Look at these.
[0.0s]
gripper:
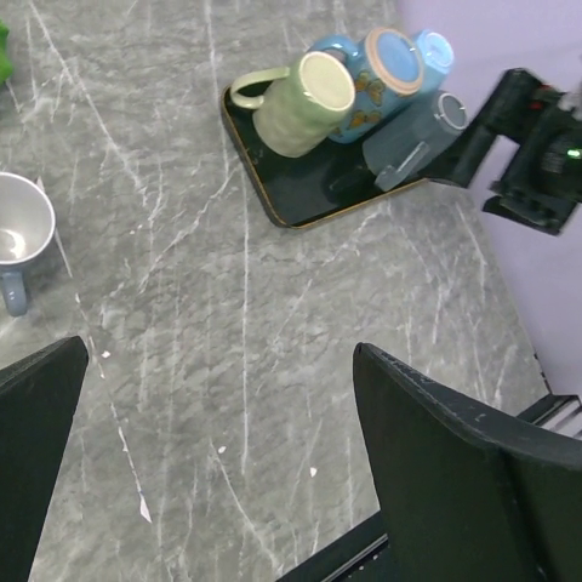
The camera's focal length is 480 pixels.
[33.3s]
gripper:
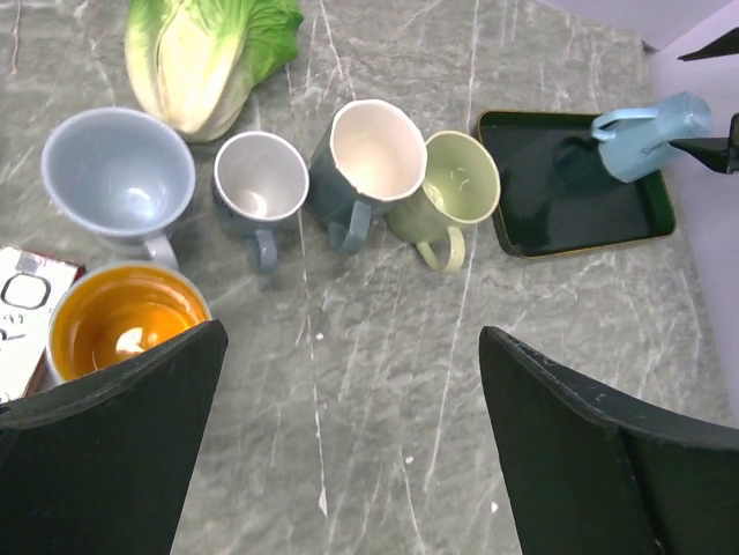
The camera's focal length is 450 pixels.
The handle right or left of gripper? left
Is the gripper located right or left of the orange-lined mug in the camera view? right
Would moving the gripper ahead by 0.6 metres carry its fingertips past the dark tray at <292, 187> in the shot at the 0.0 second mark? Yes
